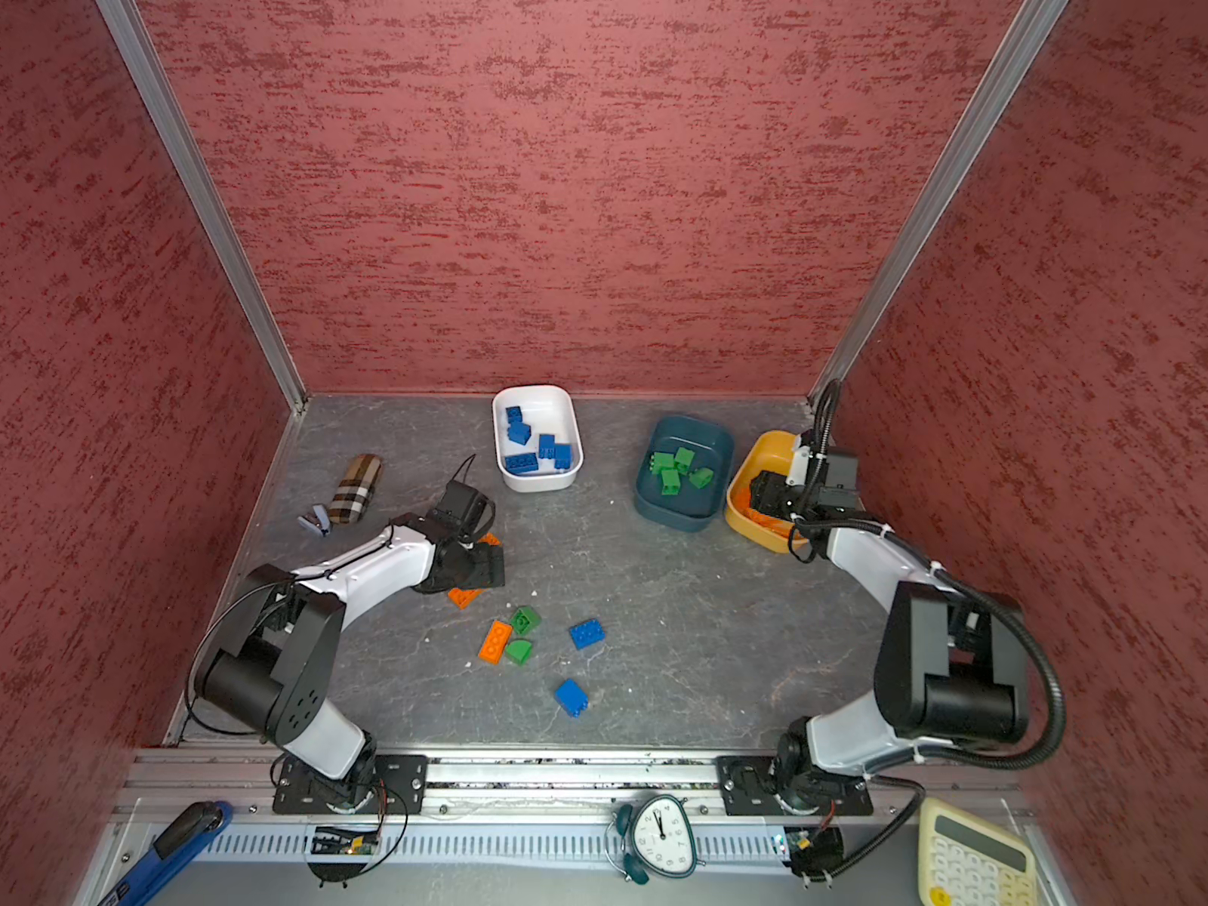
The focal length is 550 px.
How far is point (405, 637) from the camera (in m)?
0.899
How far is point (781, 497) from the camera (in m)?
0.840
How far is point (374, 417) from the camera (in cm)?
121.0
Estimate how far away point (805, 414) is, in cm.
123.8
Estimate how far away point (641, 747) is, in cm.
79.9
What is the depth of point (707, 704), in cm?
83.2
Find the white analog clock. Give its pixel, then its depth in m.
(653, 835), 0.688 m
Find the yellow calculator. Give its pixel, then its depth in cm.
(966, 859), 68.8 cm
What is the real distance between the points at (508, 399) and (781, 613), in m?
0.655
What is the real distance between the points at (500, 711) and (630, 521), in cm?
40.9
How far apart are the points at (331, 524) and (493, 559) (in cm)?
35.7
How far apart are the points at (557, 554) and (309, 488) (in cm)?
51.0
